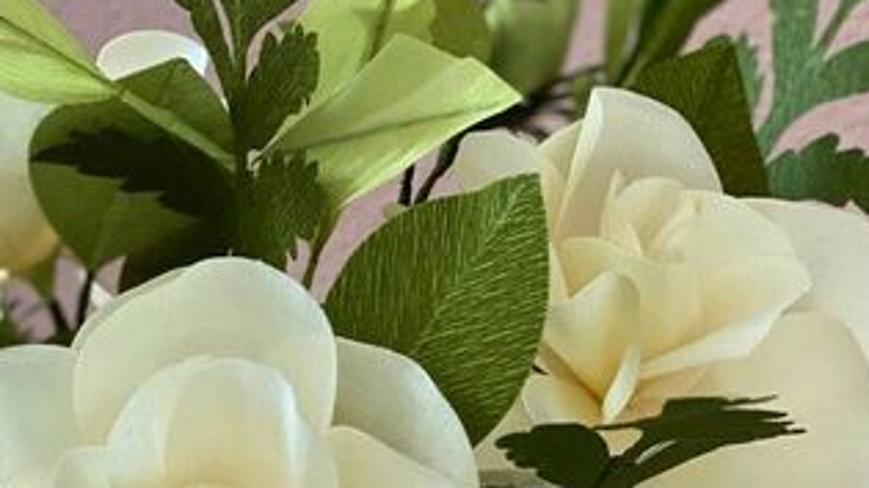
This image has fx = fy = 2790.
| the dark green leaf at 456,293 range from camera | 51.1 cm. |
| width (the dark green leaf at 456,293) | 4.5 cm. |
